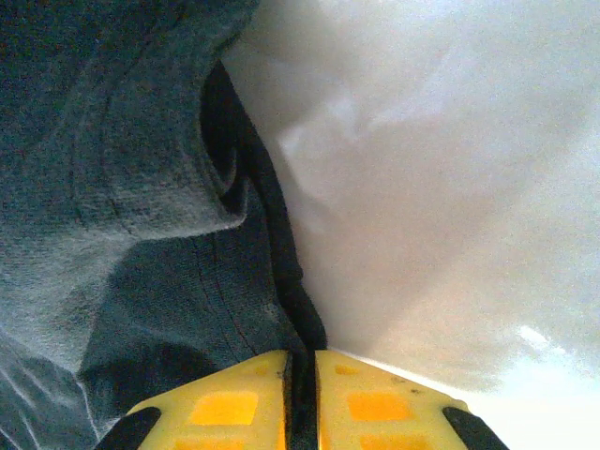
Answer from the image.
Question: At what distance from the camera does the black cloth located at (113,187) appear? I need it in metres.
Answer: 0.072m.

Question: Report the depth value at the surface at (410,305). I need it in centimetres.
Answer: 8.5cm.

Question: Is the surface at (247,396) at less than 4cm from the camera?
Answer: No.

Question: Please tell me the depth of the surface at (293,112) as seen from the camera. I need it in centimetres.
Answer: 8.0cm.

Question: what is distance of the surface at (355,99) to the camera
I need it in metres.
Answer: 0.074m.

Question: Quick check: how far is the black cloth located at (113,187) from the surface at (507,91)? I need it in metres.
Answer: 0.074m.

